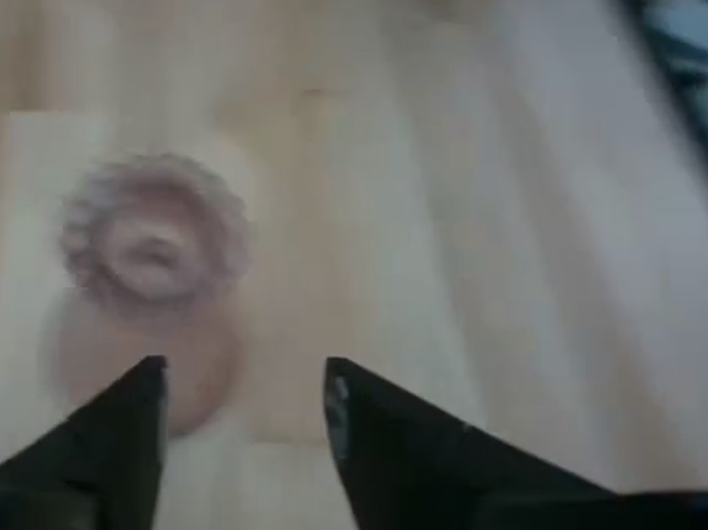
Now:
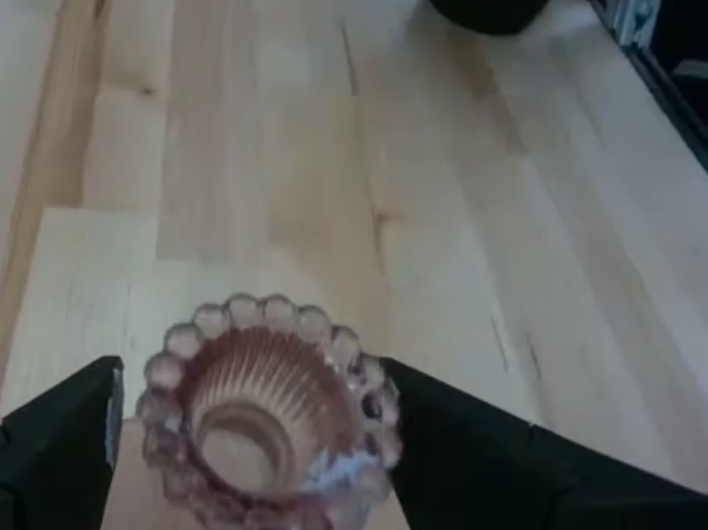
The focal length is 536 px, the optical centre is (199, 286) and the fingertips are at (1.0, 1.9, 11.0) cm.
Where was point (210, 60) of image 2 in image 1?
out of view
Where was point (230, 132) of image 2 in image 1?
[167, 24]
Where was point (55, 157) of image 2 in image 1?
[12, 62]
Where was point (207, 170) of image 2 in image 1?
[148, 63]
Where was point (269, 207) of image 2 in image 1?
[206, 95]
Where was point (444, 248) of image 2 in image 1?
[370, 121]
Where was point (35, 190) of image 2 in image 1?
out of view
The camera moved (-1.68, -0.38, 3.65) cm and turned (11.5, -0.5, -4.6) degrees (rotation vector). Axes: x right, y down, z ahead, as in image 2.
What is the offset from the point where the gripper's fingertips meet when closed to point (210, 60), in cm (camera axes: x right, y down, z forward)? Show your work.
Same point in image 1: out of view, so can't triangulate
Depth by eye ≈ 26.7 cm
Right of the camera = (x - centre x) * depth / focal length = (210 - 199) * 26.7 / 536 = 0.5 cm
Down from the camera = (y - centre y) * depth / focal length = (60 - 286) * 26.7 / 536 = -11.3 cm
From the fingertips = (right, down, depth) - fingertips = (0.5, -11.3, 26.7) - (1.0, 1.9, 11.0) = (-0.5, -13.2, 15.7) cm
Is that point where the fingertips would close? no
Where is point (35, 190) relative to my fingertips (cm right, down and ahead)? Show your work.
Same point in image 1: out of view, so can't triangulate
Depth by eye ≈ 20.7 cm
Right of the camera = (x - centre x) * depth / focal length = (35 - 199) * 20.7 / 536 = -6.3 cm
Down from the camera = (y - centre y) * depth / focal length = (190 - 286) * 20.7 / 536 = -3.7 cm
From the fingertips = (right, down, depth) - fingertips = (-6.3, -3.7, 20.7) - (1.0, 1.9, 11.0) = (-7.3, -5.6, 9.7) cm
Is that point where the fingertips would close? no
